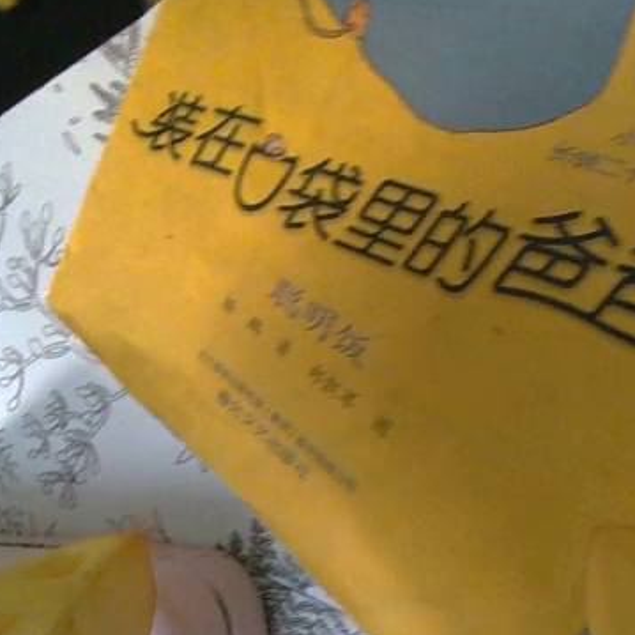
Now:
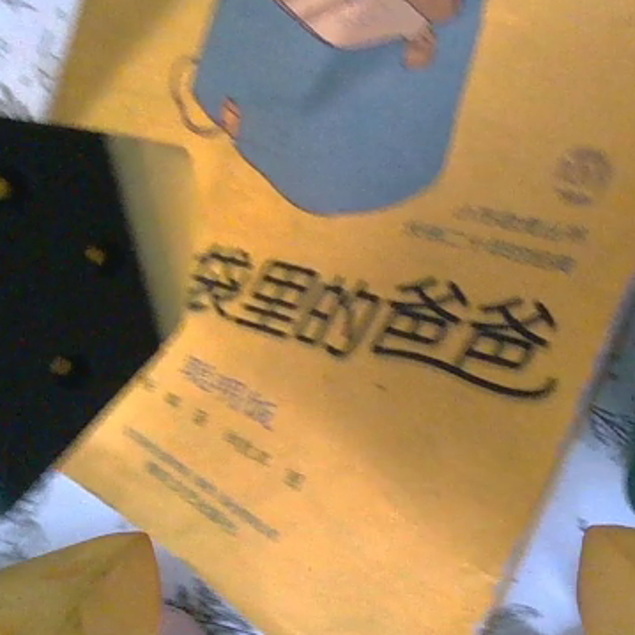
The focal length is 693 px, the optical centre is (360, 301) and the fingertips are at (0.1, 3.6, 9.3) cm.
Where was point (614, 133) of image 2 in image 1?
out of view
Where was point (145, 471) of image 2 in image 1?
[215, 399]
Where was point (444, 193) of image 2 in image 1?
[604, 113]
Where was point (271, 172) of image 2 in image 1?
[398, 81]
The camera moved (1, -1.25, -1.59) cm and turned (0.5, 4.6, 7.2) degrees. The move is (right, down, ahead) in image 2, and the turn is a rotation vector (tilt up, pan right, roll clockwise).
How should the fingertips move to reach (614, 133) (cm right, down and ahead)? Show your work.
Match in image 1: out of view, so can't triangulate
Depth ~ 11.1 cm
Right of the camera = (x - centre x) * depth / focal length = (614 - 360) * 11.1 / 693 = 4.1 cm
Down from the camera = (y - centre y) * depth / focal length = (133 - 301) * 11.1 / 693 = -2.7 cm
From the fingertips = (right, down, depth) - fingertips = (4.1, -2.7, 11.1) - (0.1, 3.6, 9.3) = (4.0, -6.3, 1.8) cm
If I closed now, would that point be between the fingertips? no
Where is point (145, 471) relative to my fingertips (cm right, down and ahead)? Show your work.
Match in image 1: (215, 399)
Lens distortion: small
With the camera's turn undone = (215, 399) rotated by (-0.5, -4.6, -7.2) degrees = (170, 428)
Shift in y = 428 - 471 = -43 px
Pixels from centre = 428 - 301 = 127 px
Depth = (focal length * move down - pixels from centre * move ahead) / shift = (693 * (-1.25) - 127 * (-1.59)) / (-43) = (-866.25 - (-201.93)) / (-43) = -664.32 / (-43) = 15.4 cm
Right of the camera = (x - centre x) * depth / focal length = (145 - 360) * 15.4 / 693 = -4.8 cm
Down from the camera = (y - centre y) * depth / focal length = (471 - 301) * 15.4 / 693 = 3.8 cm
From the fingertips = (right, down, depth) - fingertips = (-4.8, 3.8, 15.4) - (0.1, 3.6, 9.3) = (-4.9, 0.2, 6.1) cm
If I closed now, would that point be between the fingertips? no
